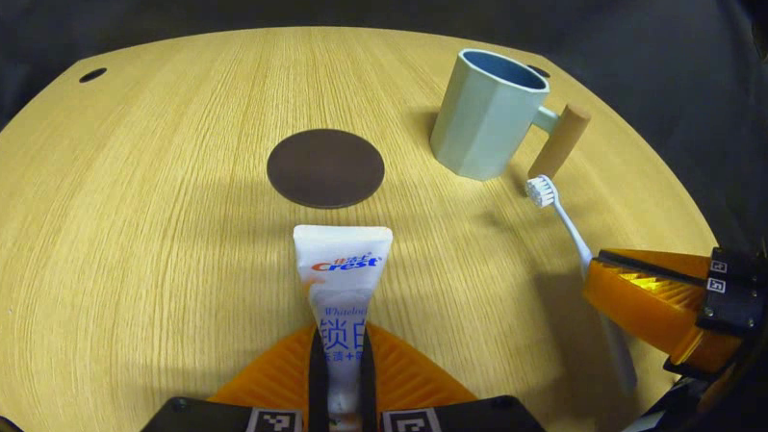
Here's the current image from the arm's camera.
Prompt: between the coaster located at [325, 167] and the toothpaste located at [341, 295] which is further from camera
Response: The coaster.

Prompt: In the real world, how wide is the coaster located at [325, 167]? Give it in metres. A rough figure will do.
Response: 0.09 metres.

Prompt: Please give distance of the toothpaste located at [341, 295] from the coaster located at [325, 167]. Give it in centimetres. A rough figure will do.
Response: 12 centimetres.

